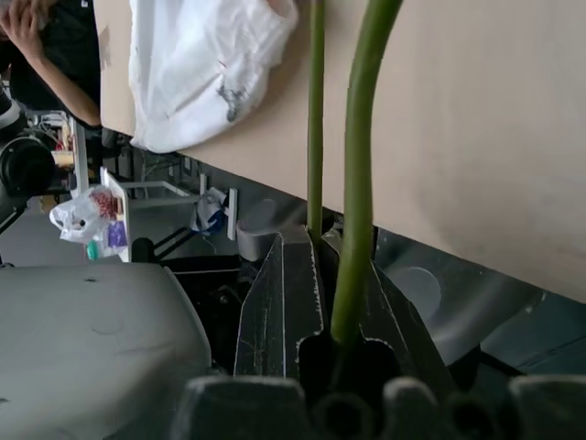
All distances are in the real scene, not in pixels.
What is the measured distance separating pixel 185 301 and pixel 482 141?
0.880 feet

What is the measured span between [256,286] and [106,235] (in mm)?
1565

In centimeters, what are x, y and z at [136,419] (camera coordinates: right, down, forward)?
(-10.0, 13.4, 23.4)

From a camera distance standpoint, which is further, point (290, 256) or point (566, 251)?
point (566, 251)

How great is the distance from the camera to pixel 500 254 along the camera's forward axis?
126 millimetres

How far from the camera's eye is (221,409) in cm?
4.6

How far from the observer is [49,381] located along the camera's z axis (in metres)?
0.22

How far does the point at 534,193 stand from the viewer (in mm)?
116

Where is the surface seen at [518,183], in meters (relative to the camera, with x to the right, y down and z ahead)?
(0.076, -0.010, 0.119)

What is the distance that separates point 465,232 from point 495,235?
0.01 meters

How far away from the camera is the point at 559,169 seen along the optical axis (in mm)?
109

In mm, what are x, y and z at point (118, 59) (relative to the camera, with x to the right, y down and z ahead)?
(-263, -240, 553)

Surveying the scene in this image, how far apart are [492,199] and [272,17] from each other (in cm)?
13.4

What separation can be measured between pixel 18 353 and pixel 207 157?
0.19 m

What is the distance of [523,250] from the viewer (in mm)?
121

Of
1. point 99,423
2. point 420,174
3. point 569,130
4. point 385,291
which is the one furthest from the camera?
point 99,423

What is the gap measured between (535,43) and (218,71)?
0.18m

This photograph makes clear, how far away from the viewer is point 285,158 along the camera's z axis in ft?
0.71

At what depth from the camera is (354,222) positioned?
0.06 metres

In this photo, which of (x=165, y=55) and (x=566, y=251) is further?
(x=165, y=55)

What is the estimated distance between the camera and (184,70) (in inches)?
11.43

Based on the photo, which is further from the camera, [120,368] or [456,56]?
[120,368]

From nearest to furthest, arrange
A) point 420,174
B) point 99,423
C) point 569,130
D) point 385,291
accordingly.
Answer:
1. point 385,291
2. point 569,130
3. point 420,174
4. point 99,423
